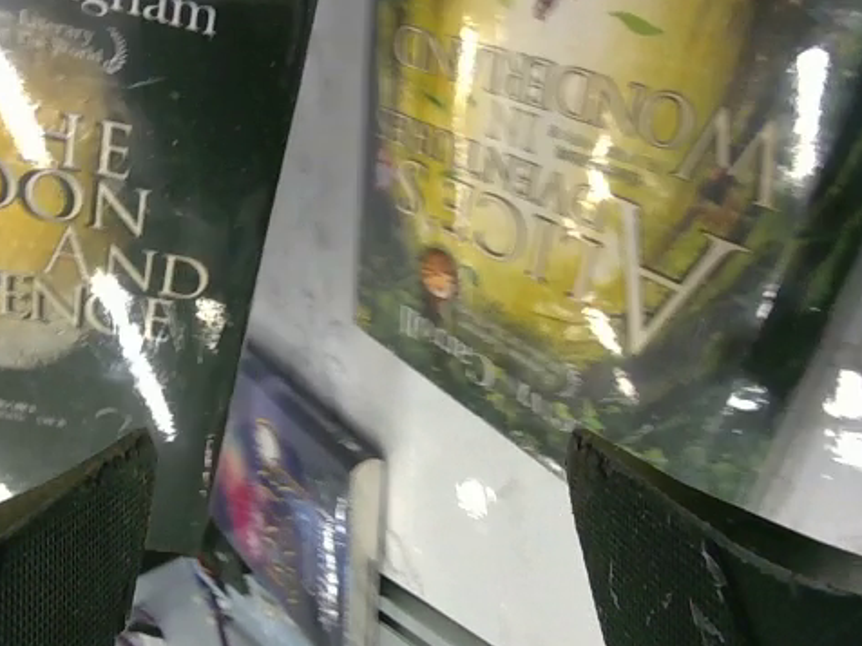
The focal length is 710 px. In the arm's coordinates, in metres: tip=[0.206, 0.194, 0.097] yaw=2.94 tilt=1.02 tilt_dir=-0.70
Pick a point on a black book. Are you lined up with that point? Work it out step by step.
Black book: at (42, 98)
Where the gripper would land if lowered straight down: (579, 356)
Error right in the image ≈ -0.112 m
Error up in the image ≈ 0.062 m
Image right, in the arm's axes = (cos(yaw), sin(yaw)) = (cos(2.94), sin(2.94)) = (-0.980, 0.200)
Image up, in the arm's axes = (-sin(yaw), cos(yaw)) = (-0.200, -0.980)
Move = error right × image right + error up × image up = -0.112 × (-0.980, 0.200) + 0.062 × (-0.200, -0.980) = (0.097, -0.083) m
Goal = tip + move = (0.206, 0.194) + (0.097, -0.083) = (0.303, 0.111) m
Length of the move = √(0.097² + (-0.083)²) = 0.128 m
Lined up (within 0.02 m)? 0.128 ≥ 0.02, so no
